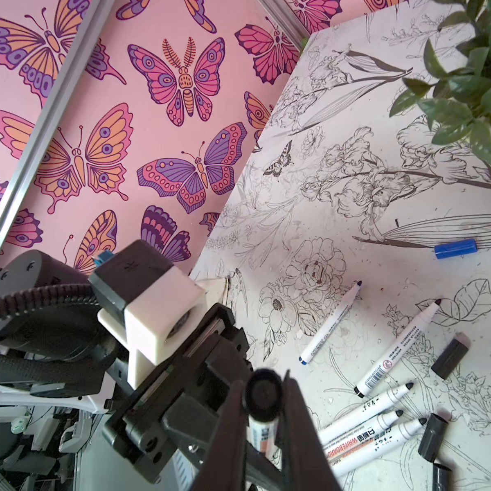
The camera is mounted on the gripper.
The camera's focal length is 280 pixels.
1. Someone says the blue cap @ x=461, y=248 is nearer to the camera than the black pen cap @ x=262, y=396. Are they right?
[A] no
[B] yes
A
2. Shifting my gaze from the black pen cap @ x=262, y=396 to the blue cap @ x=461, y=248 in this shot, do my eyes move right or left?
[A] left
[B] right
B
